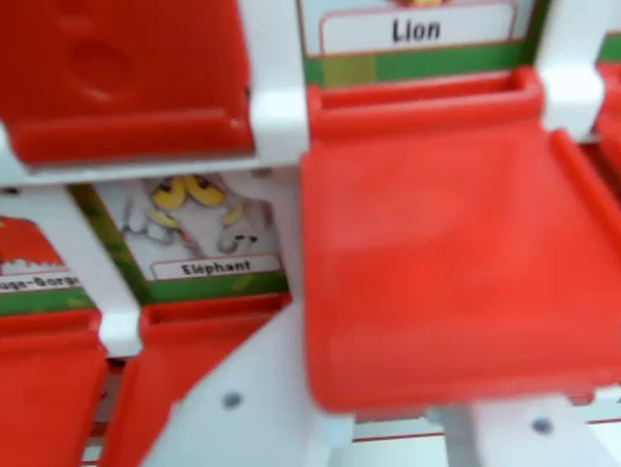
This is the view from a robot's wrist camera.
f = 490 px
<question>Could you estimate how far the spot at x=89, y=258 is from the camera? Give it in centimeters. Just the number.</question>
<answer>7.3</answer>
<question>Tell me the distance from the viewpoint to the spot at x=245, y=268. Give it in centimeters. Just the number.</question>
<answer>8.3</answer>
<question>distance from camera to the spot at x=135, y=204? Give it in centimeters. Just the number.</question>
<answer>7.2</answer>
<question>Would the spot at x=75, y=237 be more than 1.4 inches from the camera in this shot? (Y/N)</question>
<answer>Y</answer>
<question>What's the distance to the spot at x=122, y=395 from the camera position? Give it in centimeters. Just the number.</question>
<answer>7.5</answer>
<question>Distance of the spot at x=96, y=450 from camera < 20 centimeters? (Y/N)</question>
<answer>Y</answer>
